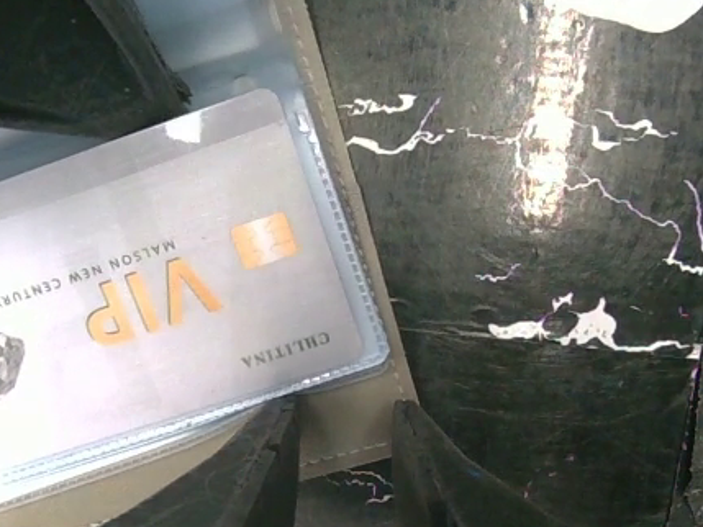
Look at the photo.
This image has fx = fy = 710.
**Along the gripper's pointing direction, how far is the fingertip plane from the white VIP credit card? Answer in a sentence.**
Measured along the approach axis, the fingertips are short of the white VIP credit card by 1.1 centimeters.

**How far laterally do the gripper fingers have to travel to be aligned with the white VIP credit card? Answer in a sentence.**
I need to move sideways to line up with the white VIP credit card, and the move is 4.5 centimeters left.

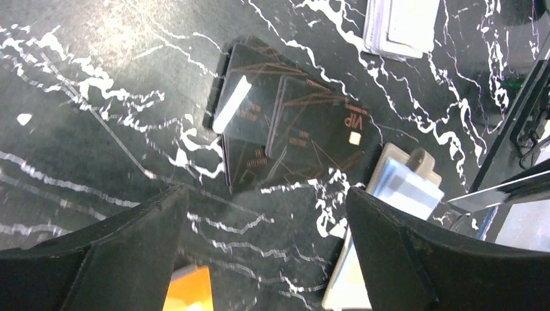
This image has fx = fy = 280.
**Along the gripper's pointing direction, how far is the fingertip plane from the thin credit card located at [323, 136]? Answer in a sentence.**
Measured along the approach axis, the fingertips are short of the thin credit card located at [323, 136] by 6.3 centimeters.

**How far laterally do the gripper fingers have to travel to be aligned with the thin credit card located at [323, 136]? Answer in a sentence.**
I need to move sideways to line up with the thin credit card located at [323, 136], and the move is 4.2 centimeters right.

